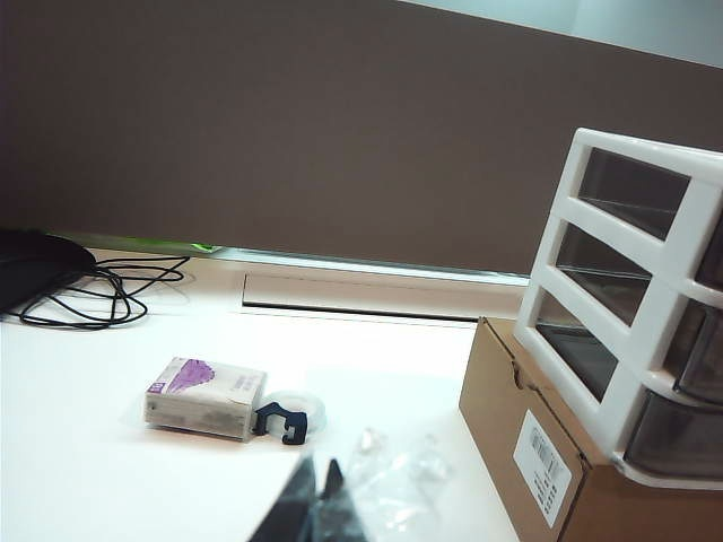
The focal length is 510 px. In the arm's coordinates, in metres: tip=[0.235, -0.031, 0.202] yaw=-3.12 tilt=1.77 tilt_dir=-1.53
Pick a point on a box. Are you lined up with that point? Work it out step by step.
Box: at (583, 501)
Where the gripper would land, going straight down: below the picture
Error right in the picture ≈ 0.138 m
Error up in the picture ≈ 0.145 m
Picture right, in the arm's axes = (cos(yaw), sin(yaw)) = (cos(-3.12), sin(-3.12)) = (-1.000, -0.022)
Picture up, in the arm's axes = (-sin(yaw), cos(yaw)) = (0.022, -1.000)
Move = error right × picture right + error up × picture up = 0.138 × (-1.000, -0.022) + 0.145 × (0.022, -1.000) = (-0.135, -0.148) m
Target = tip + move = (0.235, -0.031) + (-0.135, -0.148) = (0.100, -0.179) m
Distance to move = √((-0.135)² + (-0.148)²) = 0.200 m
Lined up (within 0.02 m)? 0.200 ≥ 0.02, so no
